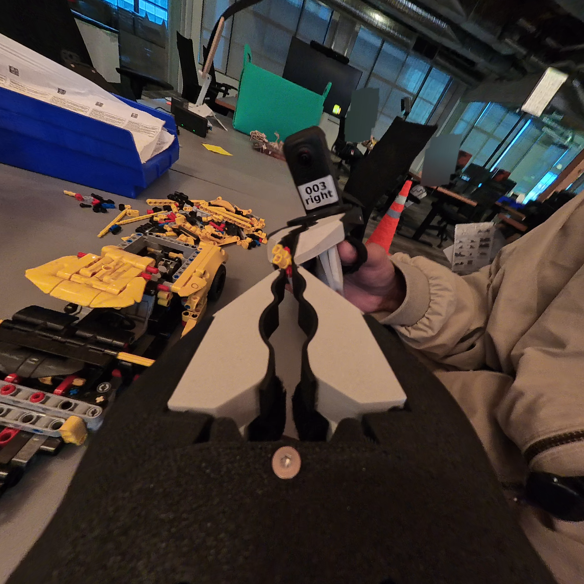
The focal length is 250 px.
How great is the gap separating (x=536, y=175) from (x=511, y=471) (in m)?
6.99

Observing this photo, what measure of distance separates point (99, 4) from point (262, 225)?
6.33 m

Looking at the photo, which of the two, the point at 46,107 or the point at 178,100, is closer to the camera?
the point at 46,107

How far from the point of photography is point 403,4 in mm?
4131

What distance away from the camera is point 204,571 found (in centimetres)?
3.7

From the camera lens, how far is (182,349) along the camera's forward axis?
0.265 ft

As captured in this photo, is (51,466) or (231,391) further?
(51,466)

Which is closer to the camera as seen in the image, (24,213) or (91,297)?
(91,297)

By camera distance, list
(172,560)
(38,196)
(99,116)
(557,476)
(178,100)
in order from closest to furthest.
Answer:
(172,560), (557,476), (38,196), (99,116), (178,100)

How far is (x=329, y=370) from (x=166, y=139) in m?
0.58

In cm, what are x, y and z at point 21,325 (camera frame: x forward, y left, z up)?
(15.7, 17.3, -2.2)

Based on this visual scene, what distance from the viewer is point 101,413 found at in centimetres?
14.8

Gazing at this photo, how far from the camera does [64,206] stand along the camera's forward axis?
12.96 inches

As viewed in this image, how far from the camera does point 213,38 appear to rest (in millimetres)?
1032

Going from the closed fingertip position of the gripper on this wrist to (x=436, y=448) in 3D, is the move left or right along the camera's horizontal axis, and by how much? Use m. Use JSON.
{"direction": "right", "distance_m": 0.033}

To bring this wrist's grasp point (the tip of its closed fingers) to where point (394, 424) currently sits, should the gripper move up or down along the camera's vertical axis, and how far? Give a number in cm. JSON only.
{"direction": "down", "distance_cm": 4.7}

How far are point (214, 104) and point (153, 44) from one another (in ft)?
13.91

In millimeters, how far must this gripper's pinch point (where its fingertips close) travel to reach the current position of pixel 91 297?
133

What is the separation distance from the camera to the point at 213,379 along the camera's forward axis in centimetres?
7.1

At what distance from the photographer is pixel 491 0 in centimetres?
360.9

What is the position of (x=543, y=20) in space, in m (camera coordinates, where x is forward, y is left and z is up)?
(3.524, -3.611, 3.905)

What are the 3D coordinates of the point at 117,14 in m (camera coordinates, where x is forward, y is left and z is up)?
(4.116, 2.935, 4.667)

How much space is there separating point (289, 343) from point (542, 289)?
0.952 ft

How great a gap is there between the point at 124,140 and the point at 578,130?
7235 millimetres

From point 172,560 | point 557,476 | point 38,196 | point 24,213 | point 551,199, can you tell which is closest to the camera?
point 172,560

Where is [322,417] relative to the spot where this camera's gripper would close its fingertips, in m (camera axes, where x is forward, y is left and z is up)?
(0.053, -0.026, -0.120)

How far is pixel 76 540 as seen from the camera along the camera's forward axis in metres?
0.04
